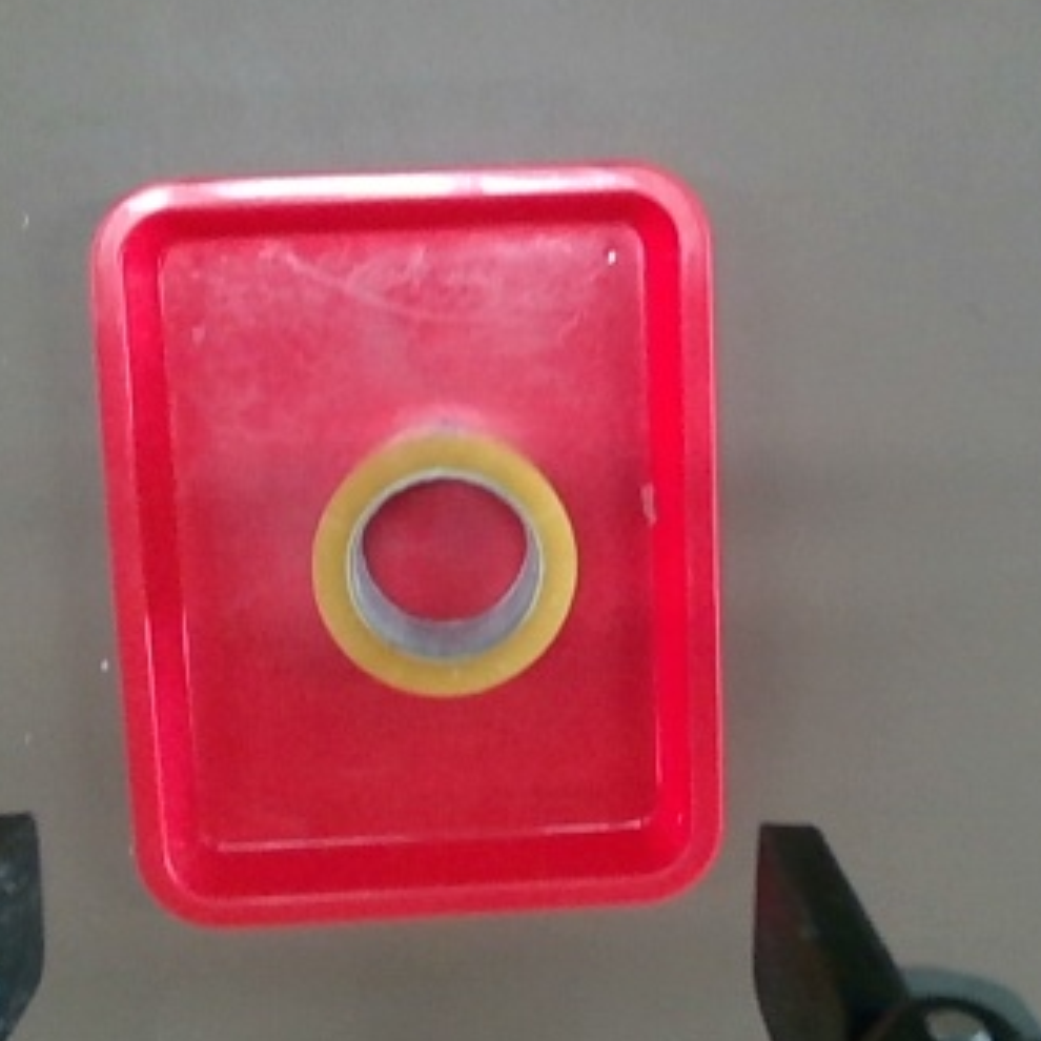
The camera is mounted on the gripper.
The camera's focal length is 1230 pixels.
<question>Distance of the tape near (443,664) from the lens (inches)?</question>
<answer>roughly 20.5 inches</answer>
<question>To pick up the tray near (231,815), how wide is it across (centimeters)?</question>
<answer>roughly 26.8 centimeters</answer>
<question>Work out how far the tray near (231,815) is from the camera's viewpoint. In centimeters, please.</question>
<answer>roughly 57.3 centimeters</answer>
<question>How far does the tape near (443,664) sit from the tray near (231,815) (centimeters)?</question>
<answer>roughly 14.2 centimeters</answer>
